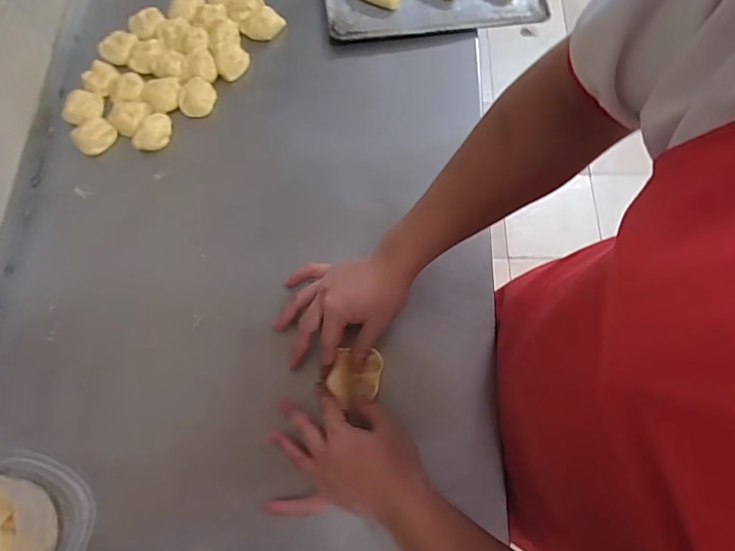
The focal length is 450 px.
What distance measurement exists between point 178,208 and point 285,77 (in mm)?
254

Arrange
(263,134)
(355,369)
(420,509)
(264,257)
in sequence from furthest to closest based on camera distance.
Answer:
(263,134) > (264,257) > (355,369) > (420,509)

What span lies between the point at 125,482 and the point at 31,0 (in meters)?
0.663

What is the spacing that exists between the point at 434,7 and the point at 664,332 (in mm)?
659

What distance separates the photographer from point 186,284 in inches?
22.07

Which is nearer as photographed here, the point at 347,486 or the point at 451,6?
the point at 347,486

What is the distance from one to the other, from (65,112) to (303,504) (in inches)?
24.07

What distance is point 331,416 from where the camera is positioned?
0.459 m

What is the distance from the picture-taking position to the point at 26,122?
2.093 feet

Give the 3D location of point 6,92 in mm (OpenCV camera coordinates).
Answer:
(-495, -250, 617)

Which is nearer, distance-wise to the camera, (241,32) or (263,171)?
(263,171)

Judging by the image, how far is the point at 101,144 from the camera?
0.633m

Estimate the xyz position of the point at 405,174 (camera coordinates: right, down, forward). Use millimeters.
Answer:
(52, -140, 621)

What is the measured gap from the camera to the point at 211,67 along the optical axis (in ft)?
2.133

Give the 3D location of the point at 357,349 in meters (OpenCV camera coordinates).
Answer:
(-0.011, 0.080, 0.487)

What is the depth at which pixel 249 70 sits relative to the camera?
668 millimetres

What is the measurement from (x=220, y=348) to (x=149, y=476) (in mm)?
153

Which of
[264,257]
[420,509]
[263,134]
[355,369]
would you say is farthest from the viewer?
[263,134]

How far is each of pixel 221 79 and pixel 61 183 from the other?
0.265 meters

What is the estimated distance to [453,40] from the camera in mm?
665

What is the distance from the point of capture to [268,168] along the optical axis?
0.617 m

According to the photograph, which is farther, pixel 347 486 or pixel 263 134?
pixel 263 134

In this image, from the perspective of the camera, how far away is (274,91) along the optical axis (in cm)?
66.5
